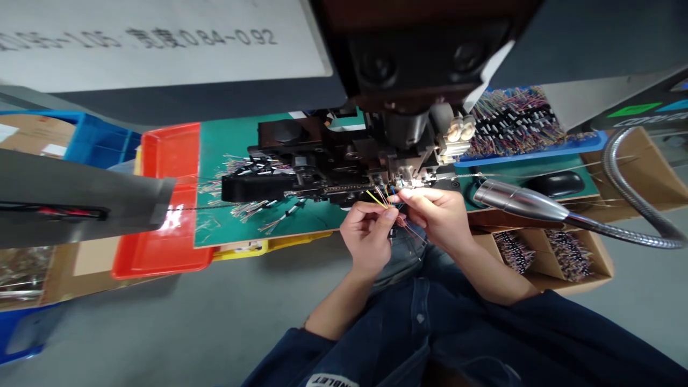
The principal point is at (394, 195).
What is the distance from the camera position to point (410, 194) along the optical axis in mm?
209

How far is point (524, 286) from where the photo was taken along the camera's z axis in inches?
11.00

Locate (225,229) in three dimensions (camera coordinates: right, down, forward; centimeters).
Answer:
(-32.8, 8.7, 32.9)

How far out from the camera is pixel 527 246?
936 millimetres

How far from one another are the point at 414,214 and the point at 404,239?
0.623ft

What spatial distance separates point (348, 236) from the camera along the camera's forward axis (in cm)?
23.3

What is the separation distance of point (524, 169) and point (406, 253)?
0.355 m

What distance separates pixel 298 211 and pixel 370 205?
19.9 cm

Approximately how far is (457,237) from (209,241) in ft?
1.488

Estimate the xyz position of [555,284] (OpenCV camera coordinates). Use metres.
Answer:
(0.769, 0.556, 0.803)

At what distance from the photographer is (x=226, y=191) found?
0.195 m

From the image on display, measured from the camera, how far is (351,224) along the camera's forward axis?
23.2 centimetres

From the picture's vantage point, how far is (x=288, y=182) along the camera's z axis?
0.709ft

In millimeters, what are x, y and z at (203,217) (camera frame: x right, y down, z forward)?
(-384, 56, 340)

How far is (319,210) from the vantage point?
338mm

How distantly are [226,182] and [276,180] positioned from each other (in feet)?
0.159

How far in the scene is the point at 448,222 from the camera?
0.206m
